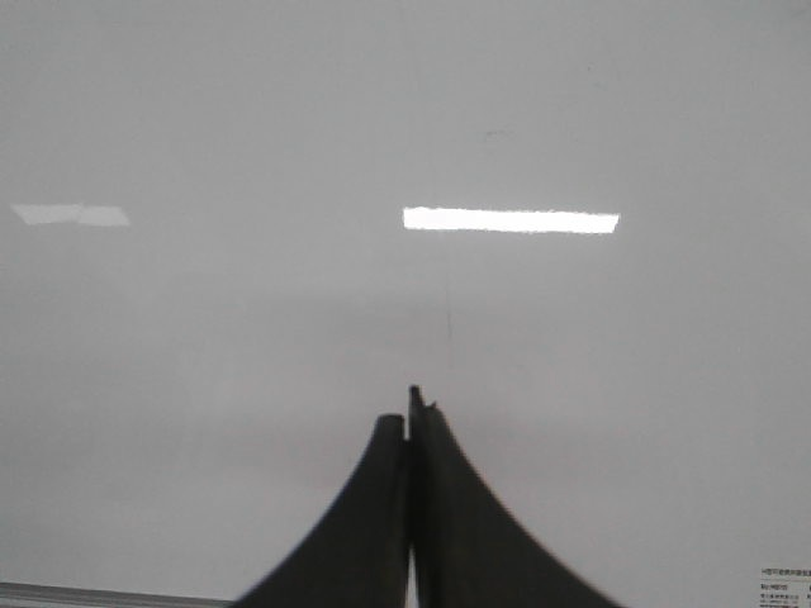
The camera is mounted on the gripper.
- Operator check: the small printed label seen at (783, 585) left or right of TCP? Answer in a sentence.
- The small printed label seen at (783, 585) lies to the gripper's right.
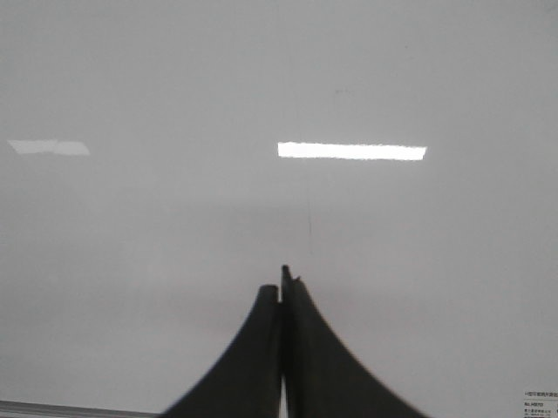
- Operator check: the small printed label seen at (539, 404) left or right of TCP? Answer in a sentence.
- The small printed label seen at (539, 404) lies to the gripper's right.
